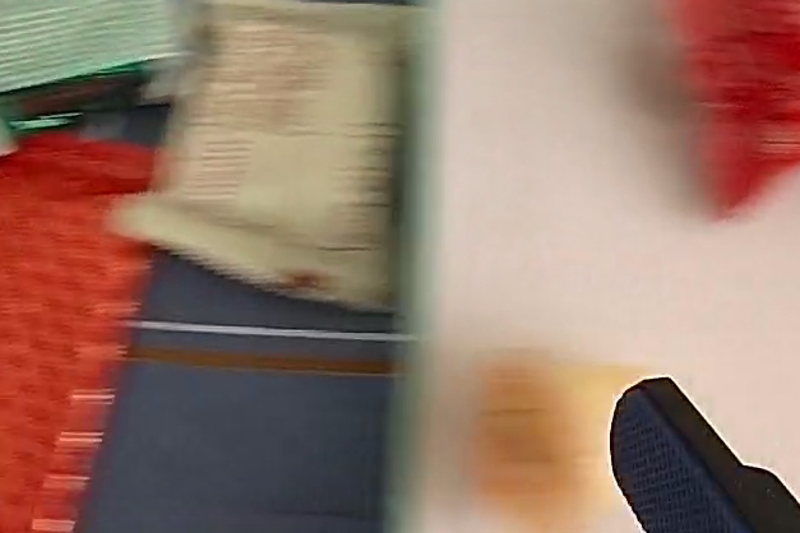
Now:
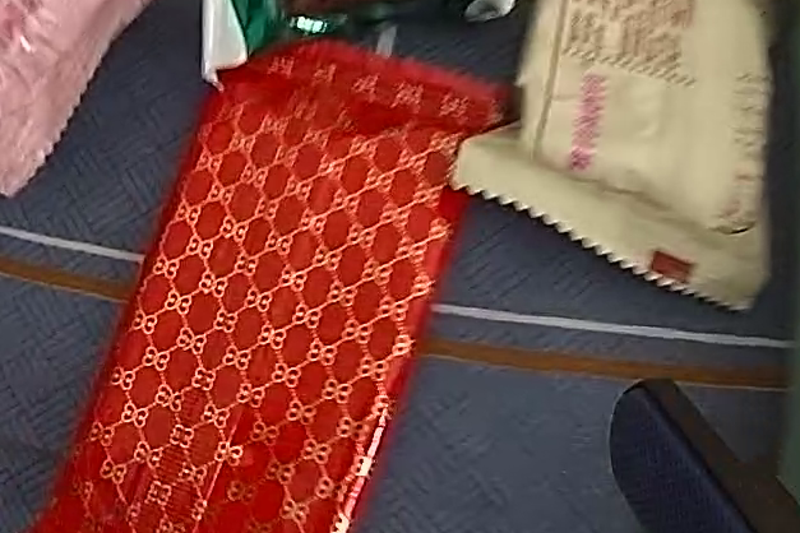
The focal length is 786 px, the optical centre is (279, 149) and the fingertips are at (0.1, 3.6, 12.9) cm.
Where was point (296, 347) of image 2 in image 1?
[30, 359]
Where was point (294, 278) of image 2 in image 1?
[27, 309]
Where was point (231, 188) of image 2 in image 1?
out of view
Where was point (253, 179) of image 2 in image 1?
[0, 240]
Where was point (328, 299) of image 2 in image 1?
[50, 322]
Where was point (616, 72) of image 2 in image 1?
[251, 134]
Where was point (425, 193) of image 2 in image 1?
[114, 240]
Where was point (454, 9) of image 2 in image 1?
[140, 99]
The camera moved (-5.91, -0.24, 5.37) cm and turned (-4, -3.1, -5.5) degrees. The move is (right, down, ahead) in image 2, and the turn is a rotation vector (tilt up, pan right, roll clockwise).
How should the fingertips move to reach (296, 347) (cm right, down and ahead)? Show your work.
Same point in image 1: (30, 359)
Lens distortion: too large to triangulate
Depth ≈ 13.6 cm
Right of the camera = (x - centre x) * depth / focal length = (296 - 279) * 13.6 / 786 = 0.3 cm
Down from the camera = (y - centre y) * depth / focal length = (347 - 149) * 13.6 / 786 = 3.4 cm
Offset = (right, down, depth) - fingertips = (0.3, 3.4, 13.6) - (0.1, 3.6, 12.9) = (0.2, -0.2, 0.7) cm
Is that point where the fingertips would close? maybe
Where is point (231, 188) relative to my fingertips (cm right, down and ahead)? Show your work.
Same point in image 1: out of view, so can't triangulate
Depth ≈ 15.0 cm
Right of the camera = (x - centre x) * depth / focal length = (231 - 279) * 15.0 / 786 = -0.9 cm
Down from the camera = (y - centre y) * depth / focal length = (188 - 149) * 15.0 / 786 = 0.7 cm
Offset = (right, down, depth) - fingertips = (-0.9, 0.7, 15.0) - (0.1, 3.6, 12.9) = (-1.0, -2.9, 2.1) cm
Is that point where the fingertips would close? no
